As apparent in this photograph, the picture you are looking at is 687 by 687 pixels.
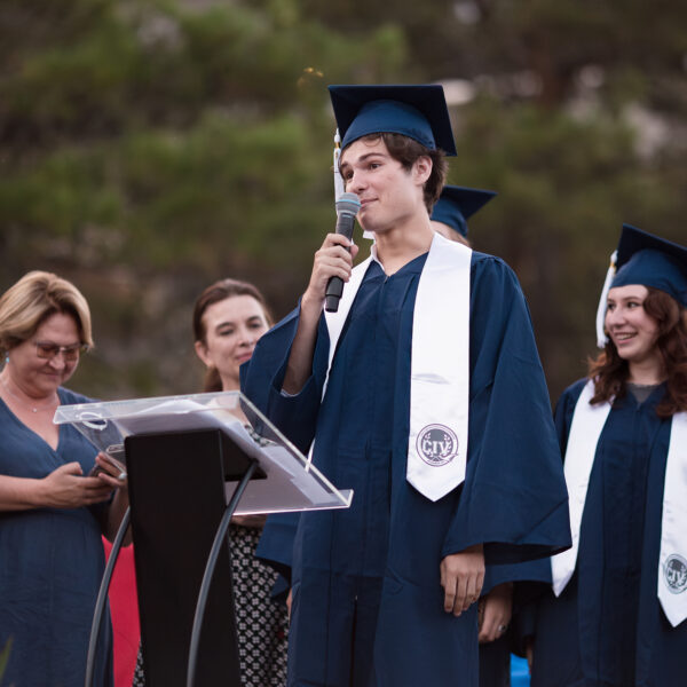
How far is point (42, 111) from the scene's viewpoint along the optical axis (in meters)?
20.1

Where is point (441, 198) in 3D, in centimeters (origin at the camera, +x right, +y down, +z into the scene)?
(39, -58, 866)

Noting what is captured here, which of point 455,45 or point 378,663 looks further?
point 455,45

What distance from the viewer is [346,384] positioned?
18.7 feet

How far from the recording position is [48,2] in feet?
66.5

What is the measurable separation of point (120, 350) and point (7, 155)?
3188 mm

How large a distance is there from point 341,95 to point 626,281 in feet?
8.84

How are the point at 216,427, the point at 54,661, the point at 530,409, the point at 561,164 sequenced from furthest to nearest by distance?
the point at 561,164, the point at 54,661, the point at 530,409, the point at 216,427

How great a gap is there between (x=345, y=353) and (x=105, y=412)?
4.70 ft

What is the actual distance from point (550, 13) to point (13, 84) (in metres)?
7.86

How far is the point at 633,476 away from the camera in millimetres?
7844

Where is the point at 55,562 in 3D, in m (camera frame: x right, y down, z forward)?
(-0.93, 0.71, 7.04)

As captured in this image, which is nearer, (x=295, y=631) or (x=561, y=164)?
(x=295, y=631)

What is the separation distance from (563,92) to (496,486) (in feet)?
73.9

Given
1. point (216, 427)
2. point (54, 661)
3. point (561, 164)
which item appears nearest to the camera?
point (216, 427)

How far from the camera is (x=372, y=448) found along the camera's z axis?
550cm

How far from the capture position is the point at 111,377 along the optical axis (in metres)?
20.8

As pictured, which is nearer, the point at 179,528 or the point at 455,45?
the point at 179,528

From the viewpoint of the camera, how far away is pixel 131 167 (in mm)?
19969

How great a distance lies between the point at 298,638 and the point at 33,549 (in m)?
1.81

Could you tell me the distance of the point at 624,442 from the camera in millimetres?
7918

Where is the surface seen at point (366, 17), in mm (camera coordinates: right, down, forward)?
(285, -3958, 26344)

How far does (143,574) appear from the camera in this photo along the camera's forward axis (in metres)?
4.73
